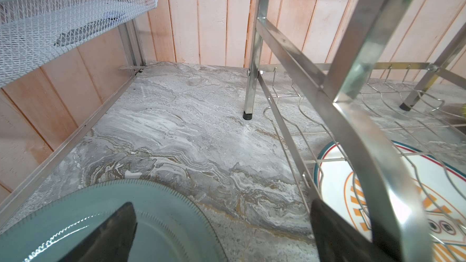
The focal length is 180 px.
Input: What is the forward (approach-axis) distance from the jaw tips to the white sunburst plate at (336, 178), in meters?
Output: 0.101 meters
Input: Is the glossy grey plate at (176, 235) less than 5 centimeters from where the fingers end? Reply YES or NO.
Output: NO
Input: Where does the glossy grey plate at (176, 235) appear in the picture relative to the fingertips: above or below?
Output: Below
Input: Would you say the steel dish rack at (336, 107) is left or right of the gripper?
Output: Right
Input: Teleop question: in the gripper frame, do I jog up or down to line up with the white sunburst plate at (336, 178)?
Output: Down
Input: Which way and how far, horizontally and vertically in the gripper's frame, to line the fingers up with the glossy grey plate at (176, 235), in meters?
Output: Left: 0.044 meters, then down: 0.086 meters
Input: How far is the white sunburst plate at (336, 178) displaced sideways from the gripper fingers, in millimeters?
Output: Right: 145 millimeters
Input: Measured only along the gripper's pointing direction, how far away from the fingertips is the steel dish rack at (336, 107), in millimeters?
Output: 11 millimeters
